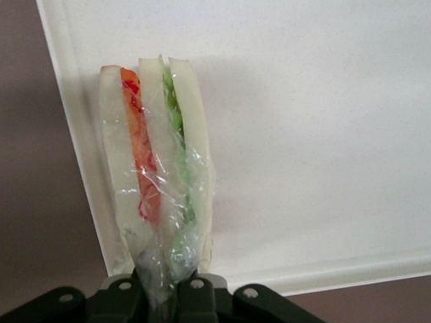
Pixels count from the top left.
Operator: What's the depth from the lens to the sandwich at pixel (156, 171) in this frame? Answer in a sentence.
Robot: The depth of the sandwich at pixel (156, 171) is 14 cm.
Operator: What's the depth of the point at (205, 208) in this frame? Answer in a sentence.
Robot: The depth of the point at (205, 208) is 14 cm.
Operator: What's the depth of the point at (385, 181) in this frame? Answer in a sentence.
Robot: The depth of the point at (385, 181) is 26 cm.
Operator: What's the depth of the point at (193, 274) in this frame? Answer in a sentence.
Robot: The depth of the point at (193, 274) is 13 cm.
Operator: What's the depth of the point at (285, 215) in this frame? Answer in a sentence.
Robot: The depth of the point at (285, 215) is 26 cm.
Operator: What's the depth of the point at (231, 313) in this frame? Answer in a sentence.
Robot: The depth of the point at (231, 313) is 11 cm.
